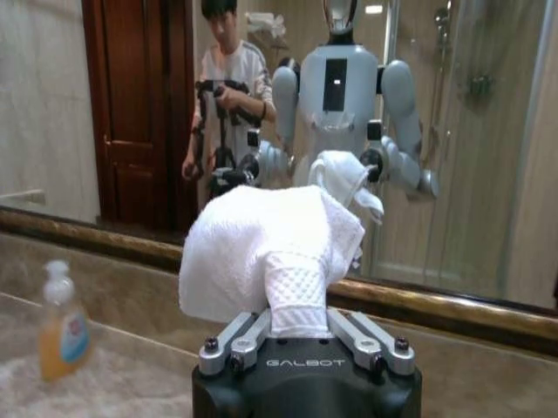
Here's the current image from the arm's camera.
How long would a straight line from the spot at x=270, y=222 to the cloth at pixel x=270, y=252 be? I get 0.020 m.
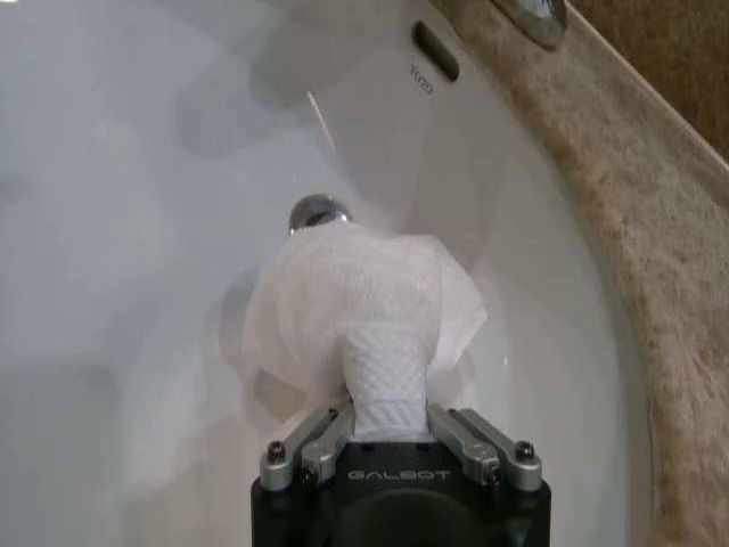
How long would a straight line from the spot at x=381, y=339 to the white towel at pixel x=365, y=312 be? I get 0.013 m.
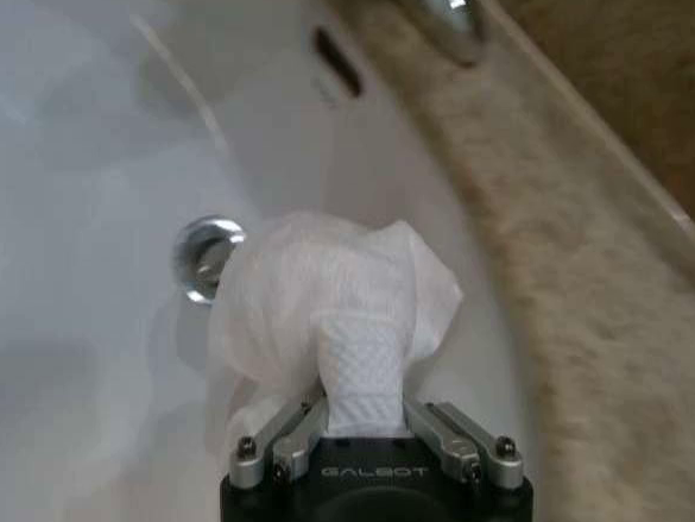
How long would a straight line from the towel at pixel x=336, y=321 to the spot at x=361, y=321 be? I get 0.011 m.
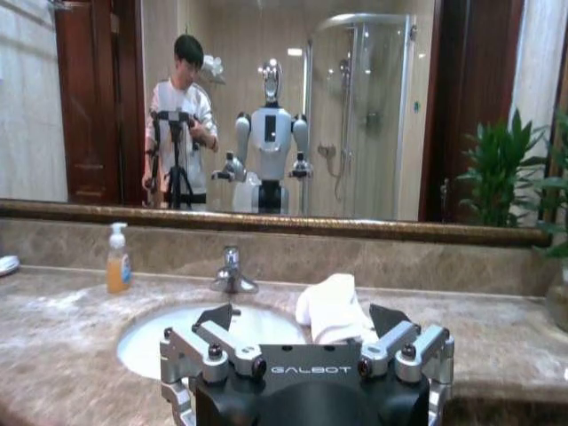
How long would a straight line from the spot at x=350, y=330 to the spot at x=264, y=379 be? I get 0.489 m.
